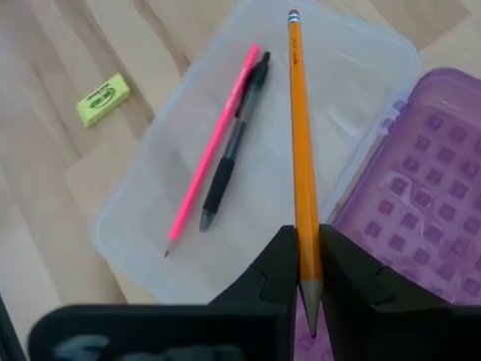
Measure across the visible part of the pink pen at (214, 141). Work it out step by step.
Real size ≈ 17.4 cm
Opposite edges: (164, 255), (257, 45)
Size in the image = √((257 - 164)² + (255 - 45)²) = 230 px
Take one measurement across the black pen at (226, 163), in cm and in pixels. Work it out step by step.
Real size ≈ 14.2 cm
Opposite edges: (203, 230), (266, 52)
Size in the image = √((266 - 203)² + (230 - 52)²) = 189 px
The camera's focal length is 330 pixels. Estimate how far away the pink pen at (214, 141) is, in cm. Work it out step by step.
Depth = focal length × real size / size in the image = 330 × 17.4 / 230 = 25.0 cm
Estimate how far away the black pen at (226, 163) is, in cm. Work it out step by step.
Depth = focal length × real size / size in the image = 330 × 14.2 / 189 = 24.8 cm
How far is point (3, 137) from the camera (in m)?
0.282
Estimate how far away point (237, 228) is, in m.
0.230
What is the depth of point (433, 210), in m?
0.206
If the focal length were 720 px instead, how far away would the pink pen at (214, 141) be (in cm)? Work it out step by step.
Depth = focal length × real size / size in the image = 720 × 17.4 / 230 = 54.5 cm
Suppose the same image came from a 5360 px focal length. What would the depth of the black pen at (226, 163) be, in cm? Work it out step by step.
Depth = focal length × real size / size in the image = 5360 × 14.2 / 189 = 402.7 cm
